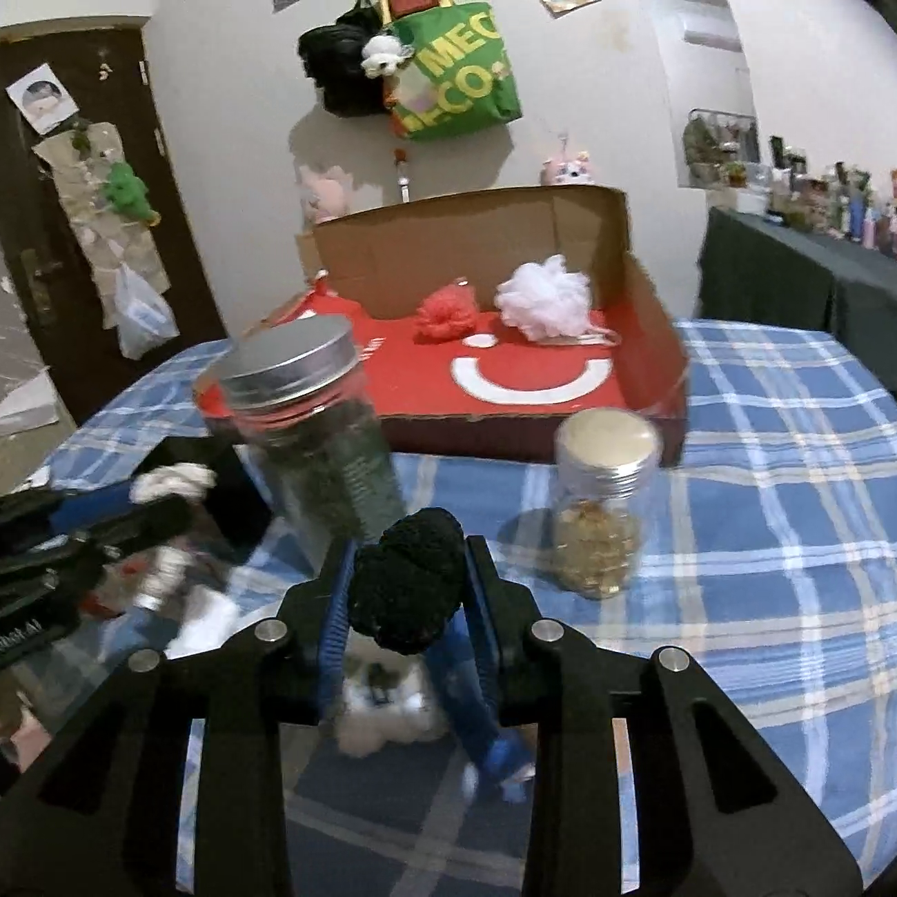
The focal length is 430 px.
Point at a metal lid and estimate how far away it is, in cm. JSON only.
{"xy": [283, 362], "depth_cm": 13.5}
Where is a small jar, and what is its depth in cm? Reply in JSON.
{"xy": [606, 450], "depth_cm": 14.1}
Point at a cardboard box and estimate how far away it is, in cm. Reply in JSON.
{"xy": [387, 257], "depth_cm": 46.4}
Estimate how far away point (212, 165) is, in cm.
125.3
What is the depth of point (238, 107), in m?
1.08
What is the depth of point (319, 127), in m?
1.08
